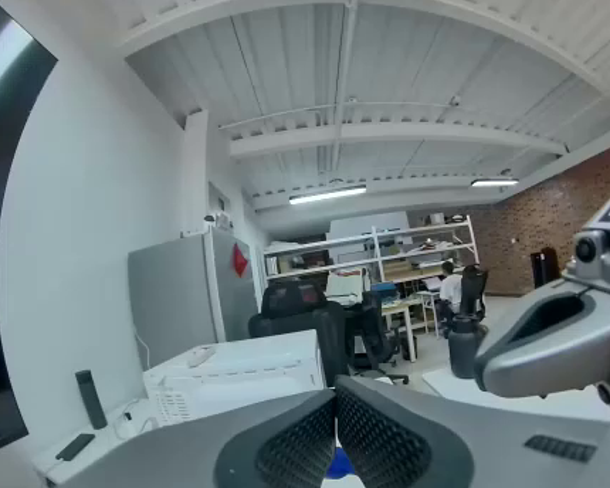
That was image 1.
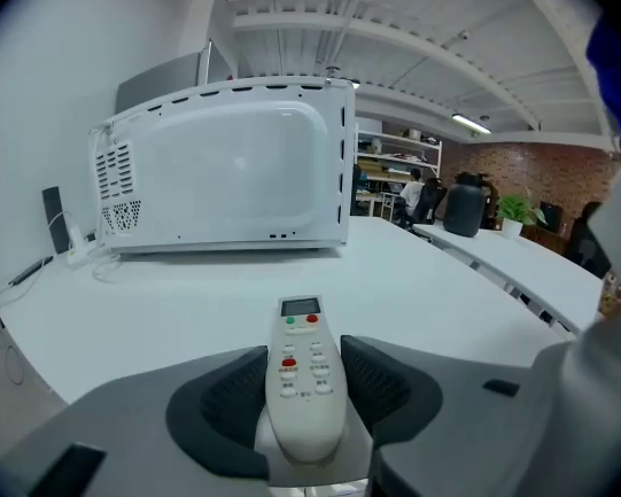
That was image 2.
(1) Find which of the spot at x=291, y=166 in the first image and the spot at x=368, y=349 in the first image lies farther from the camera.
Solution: spot at x=291, y=166 in the first image
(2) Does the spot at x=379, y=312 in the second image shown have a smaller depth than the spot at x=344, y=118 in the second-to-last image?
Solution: yes
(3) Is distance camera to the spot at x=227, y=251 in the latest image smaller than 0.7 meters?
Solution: yes
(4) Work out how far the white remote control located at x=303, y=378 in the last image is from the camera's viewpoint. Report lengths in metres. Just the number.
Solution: 0.08
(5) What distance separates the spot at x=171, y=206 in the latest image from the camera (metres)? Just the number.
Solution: 0.20
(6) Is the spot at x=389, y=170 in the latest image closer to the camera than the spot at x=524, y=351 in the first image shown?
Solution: no
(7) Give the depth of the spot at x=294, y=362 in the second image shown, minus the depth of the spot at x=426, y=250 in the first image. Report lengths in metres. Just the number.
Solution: -3.39
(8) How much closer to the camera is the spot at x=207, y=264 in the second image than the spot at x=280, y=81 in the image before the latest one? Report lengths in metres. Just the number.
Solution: 1.46
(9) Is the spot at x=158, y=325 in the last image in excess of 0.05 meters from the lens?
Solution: yes
